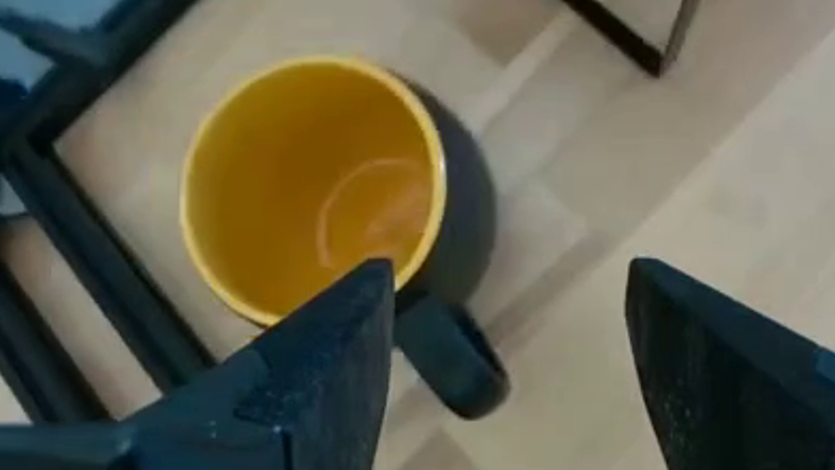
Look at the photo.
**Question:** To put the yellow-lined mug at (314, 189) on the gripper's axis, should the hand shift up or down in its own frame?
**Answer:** down

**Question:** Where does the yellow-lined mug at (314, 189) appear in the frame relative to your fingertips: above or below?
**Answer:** above

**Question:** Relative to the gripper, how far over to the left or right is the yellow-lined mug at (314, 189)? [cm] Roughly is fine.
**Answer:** left by 6

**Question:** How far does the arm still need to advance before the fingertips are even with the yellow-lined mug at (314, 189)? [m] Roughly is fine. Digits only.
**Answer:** 0.17

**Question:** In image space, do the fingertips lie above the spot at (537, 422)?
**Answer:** yes

